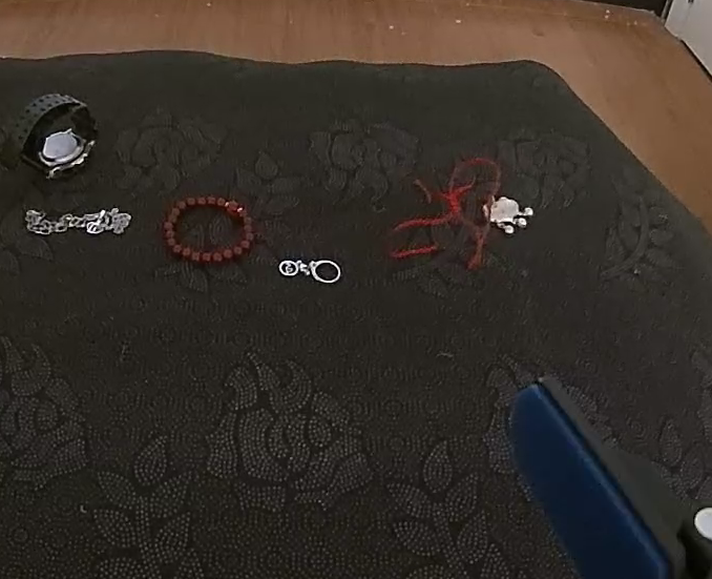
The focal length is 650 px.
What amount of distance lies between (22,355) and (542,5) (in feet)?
5.675

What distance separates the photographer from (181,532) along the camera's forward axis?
324 millimetres

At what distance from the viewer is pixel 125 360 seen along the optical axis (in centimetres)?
38.3

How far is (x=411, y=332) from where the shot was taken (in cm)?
42.4

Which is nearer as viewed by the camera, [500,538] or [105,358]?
[500,538]

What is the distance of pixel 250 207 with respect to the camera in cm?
47.5

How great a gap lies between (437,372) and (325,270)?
107 mm

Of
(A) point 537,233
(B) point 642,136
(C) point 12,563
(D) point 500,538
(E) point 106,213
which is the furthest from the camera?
(B) point 642,136

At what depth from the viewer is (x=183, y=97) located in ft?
1.799

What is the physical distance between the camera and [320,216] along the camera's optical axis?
1.563ft

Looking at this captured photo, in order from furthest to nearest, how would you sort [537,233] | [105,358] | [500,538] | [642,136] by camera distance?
[642,136] > [537,233] > [105,358] > [500,538]

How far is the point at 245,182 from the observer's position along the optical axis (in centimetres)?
49.1

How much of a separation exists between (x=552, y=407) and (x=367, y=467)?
0.270 m

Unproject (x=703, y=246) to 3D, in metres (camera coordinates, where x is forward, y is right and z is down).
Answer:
(0.510, 0.309, -0.029)

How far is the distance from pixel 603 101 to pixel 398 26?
0.540m

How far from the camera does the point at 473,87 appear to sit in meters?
0.606

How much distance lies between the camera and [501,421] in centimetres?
38.9

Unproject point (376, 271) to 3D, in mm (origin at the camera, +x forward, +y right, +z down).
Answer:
(451, 14, -12)

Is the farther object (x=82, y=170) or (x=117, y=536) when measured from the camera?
(x=82, y=170)

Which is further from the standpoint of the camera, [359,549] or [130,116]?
[130,116]

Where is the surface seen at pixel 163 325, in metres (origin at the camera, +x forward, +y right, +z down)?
(0.403, -0.123, 0.024)

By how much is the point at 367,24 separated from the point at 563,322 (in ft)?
4.122

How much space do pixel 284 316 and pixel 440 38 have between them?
4.176 ft
